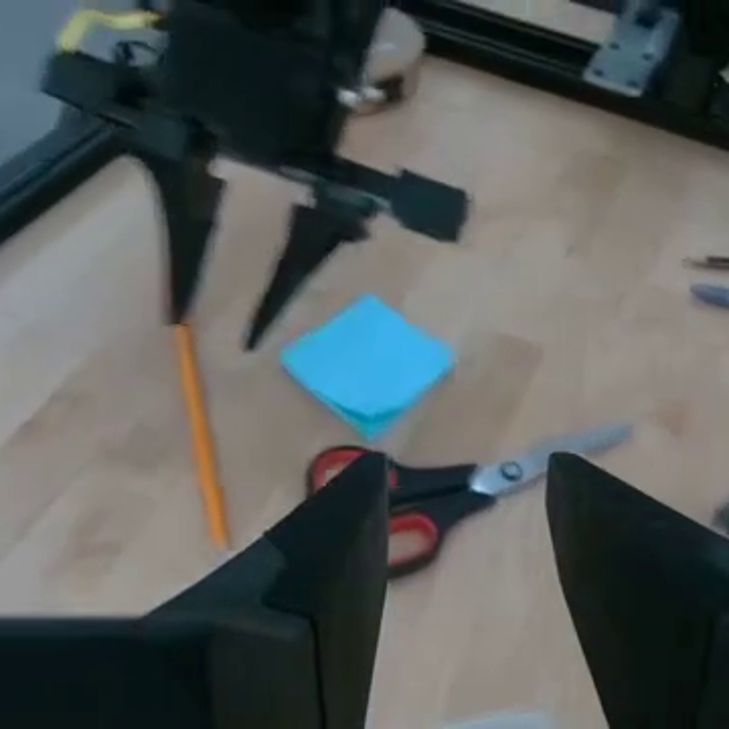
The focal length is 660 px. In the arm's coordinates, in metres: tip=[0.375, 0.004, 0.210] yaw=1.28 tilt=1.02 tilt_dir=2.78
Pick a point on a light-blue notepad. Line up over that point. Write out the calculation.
Light-blue notepad: at (369, 363)
Spot straight below the gripper: below the image
Offset right in the image: about -0.014 m
Offset up in the image: about 0.190 m
Image right, in the arm's axes = (cos(yaw), sin(yaw)) = (cos(1.28), sin(1.28)) = (0.287, 0.958)
Image up, in the arm's axes = (-sin(yaw), cos(yaw)) = (-0.958, 0.287)
Move = offset right * image right + offset up * image up = -0.014 * (0.287, 0.958) + 0.190 * (-0.958, 0.287) = (-0.186, 0.041) m
Goal = tip + move = (0.375, 0.004) + (-0.186, 0.041) = (0.189, 0.045) m
Length of the move = sqrt((-0.186)^2 + 0.041^2) = 0.190 m
Lined up before the move (within 0.02 m)? 0.190 >= 0.02, so no
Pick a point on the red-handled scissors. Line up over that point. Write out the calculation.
Red-handled scissors: at (440, 495)
Spot straight below the gripper: below the image
Offset right in the image: about 0.025 m
Offset up in the image: about 0.108 m
Image right, in the arm's axes = (cos(yaw), sin(yaw)) = (cos(1.28), sin(1.28)) = (0.287, 0.958)
Image up, in the arm's axes = (-sin(yaw), cos(yaw)) = (-0.958, 0.287)
Move = offset right * image right + offset up * image up = 0.025 * (0.287, 0.958) + 0.108 * (-0.958, 0.287) = (-0.096, 0.055) m
Goal = tip + move = (0.375, 0.004) + (-0.096, 0.055) = (0.279, 0.059) m
Length of the move = sqrt((-0.096)^2 + 0.055^2) = 0.111 m
Lined up before the move (within 0.02 m)? 0.111 >= 0.02, so no
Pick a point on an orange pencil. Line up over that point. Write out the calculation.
Orange pencil: at (197, 414)
Spot straight below the gripper: below the image
Offset right in the image: about -0.107 m
Offset up in the image: about 0.152 m
Image right, in the arm's axes = (cos(yaw), sin(yaw)) = (cos(1.28), sin(1.28)) = (0.287, 0.958)
Image up, in the arm's axes = (-sin(yaw), cos(yaw)) = (-0.958, 0.287)
Move = offset right * image right + offset up * image up = -0.107 * (0.287, 0.958) + 0.152 * (-0.958, 0.287) = (-0.176, -0.059) m
Goal = tip + move = (0.375, 0.004) + (-0.176, -0.059) = (0.199, -0.055) m
Length of the move = sqrt((-0.176)^2 + (-0.059)^2) = 0.186 m
Lined up before the move (within 0.02 m)? 0.186 >= 0.02, so no
